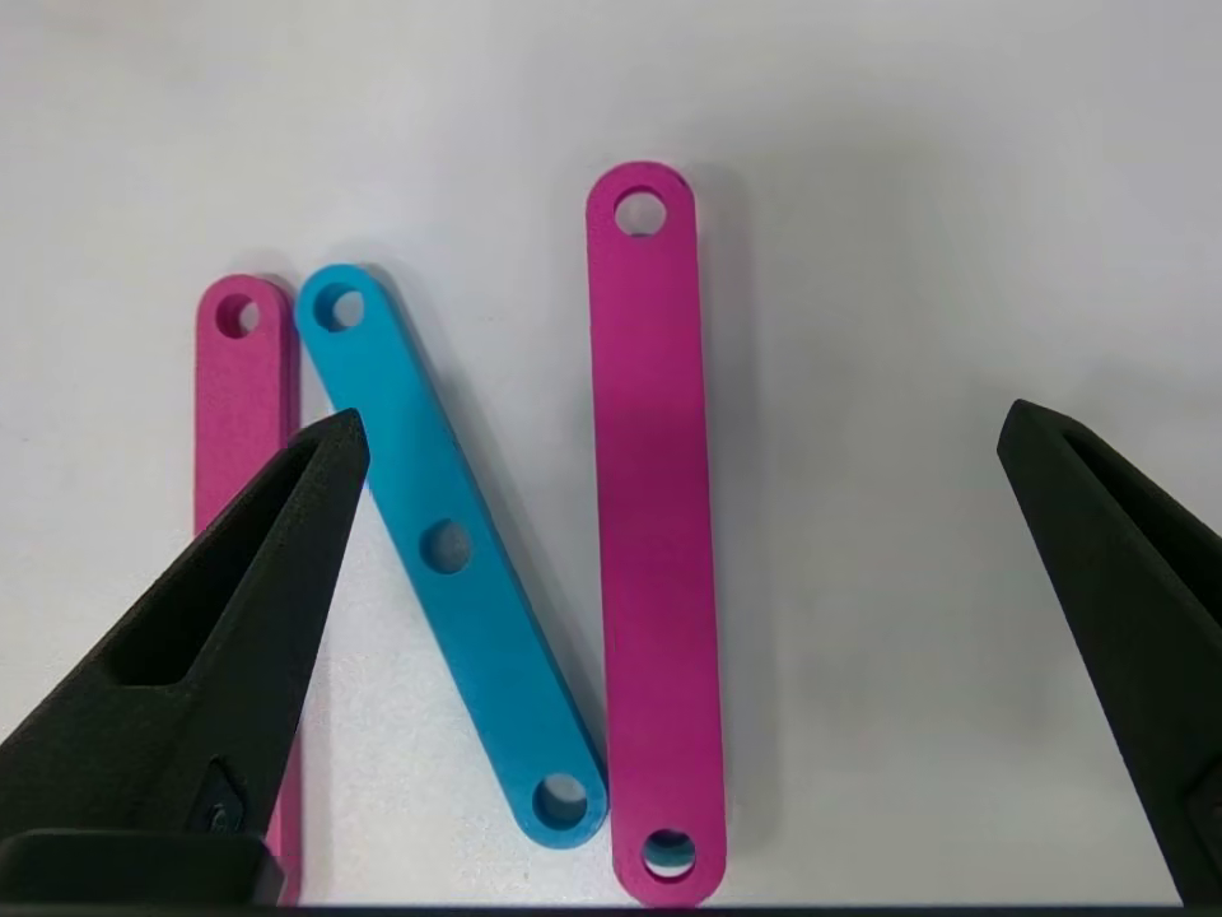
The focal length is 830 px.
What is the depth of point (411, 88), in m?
0.167
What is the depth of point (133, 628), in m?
0.084
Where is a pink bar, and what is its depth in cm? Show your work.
Pixel: (667, 797)
Edge pixels: (602, 537), (711, 532)
Size in the image = sqrt((711 - 602)^2 + (537 - 532)^2) = 109 px
True size: about 1.9 cm
Distance from the camera = focal length * true size / size in the image = 830 * 1.9 / 109 = 14.5 cm
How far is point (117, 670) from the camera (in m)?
0.080
